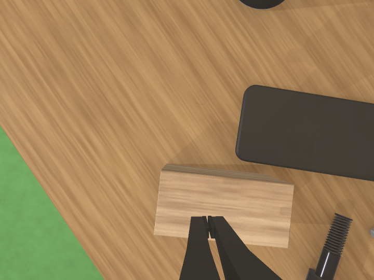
distance camera to the phone seen at <307, 132>: 24 centimeters
less depth (the block seen at <228, 198> vs the bolt seen at <331, 250>): the block
distance from camera to point <242, 142>: 23 centimeters
point <306, 85> depth: 24 centimeters
point-to-point distance the phone seen at <307, 132>–the block seen at <228, 198>: 12 centimeters
lens-to-point <344, 219> distance: 23 centimeters
